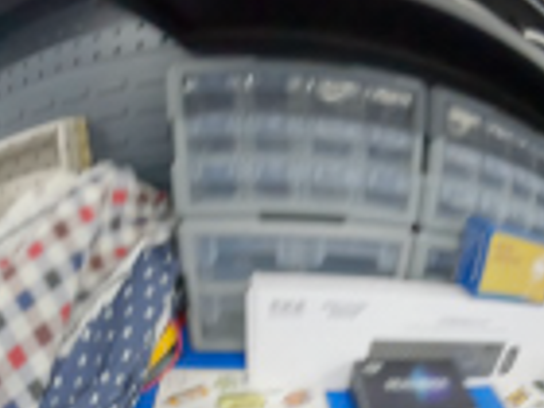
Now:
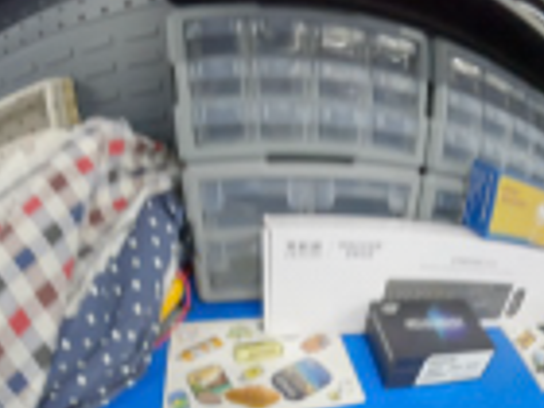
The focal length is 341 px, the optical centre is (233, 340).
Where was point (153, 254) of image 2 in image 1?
[146, 304]
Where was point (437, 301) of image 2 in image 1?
[423, 360]
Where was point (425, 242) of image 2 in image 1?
[411, 303]
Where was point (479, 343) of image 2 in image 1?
[461, 405]
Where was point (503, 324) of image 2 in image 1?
[494, 382]
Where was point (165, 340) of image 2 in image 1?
[154, 384]
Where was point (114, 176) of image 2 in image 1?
[116, 224]
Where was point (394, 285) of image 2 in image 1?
[378, 345]
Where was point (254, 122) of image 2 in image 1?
[247, 180]
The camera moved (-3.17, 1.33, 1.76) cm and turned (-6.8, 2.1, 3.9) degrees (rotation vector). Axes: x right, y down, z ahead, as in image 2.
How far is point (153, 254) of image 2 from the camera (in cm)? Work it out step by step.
Same point in image 1: (146, 304)
Lens distortion: small
Without the rotation = (146, 304) rotated by (6.8, -2.1, -3.9) degrees = (127, 268)
Shift in x = 127 - 153 = -26 px
Pixels from centre = 127 - 233 = -106 px
Depth = (focal length * move right - pixels from centre * move ahead) / shift = (341 * (-3.17) - (-106) * 1.76) / (-26) = (-1080.97 - (-186.56)) / (-26) = -894.41 / (-26) = 34.4 cm
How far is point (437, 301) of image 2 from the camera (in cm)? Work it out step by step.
Same point in image 1: (423, 360)
Lens distortion: too large to triangulate
Depth by eye: about 36.5 cm
